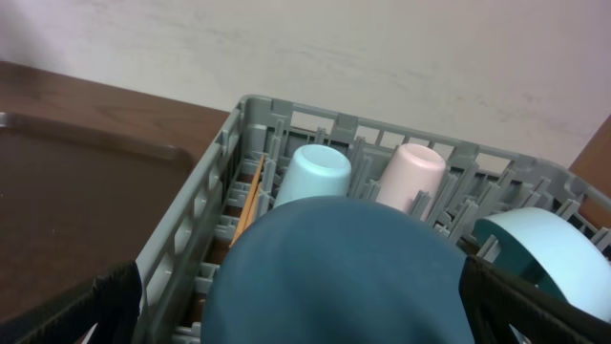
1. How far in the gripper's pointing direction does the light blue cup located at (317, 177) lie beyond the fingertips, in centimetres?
17.4 centimetres
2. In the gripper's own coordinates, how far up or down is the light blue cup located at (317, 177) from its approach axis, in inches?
down by 1.9 inches
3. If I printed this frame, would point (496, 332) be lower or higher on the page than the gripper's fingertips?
lower
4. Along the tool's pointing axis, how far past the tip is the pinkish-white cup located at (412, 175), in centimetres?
23.6 centimetres
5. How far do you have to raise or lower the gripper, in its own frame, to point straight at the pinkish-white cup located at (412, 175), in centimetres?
down by 7.5 centimetres
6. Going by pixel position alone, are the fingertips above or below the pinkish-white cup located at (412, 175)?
below
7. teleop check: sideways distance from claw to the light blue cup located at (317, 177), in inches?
right by 0.5 inches
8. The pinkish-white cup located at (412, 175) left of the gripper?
no
